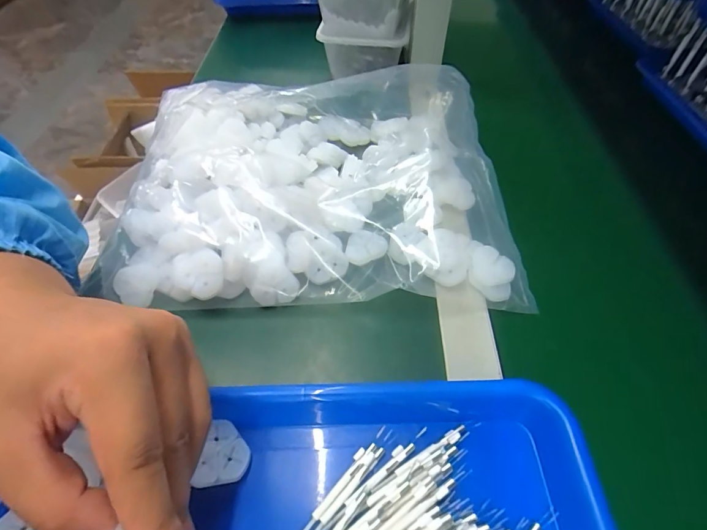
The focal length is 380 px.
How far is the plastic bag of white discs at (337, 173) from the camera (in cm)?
35.9
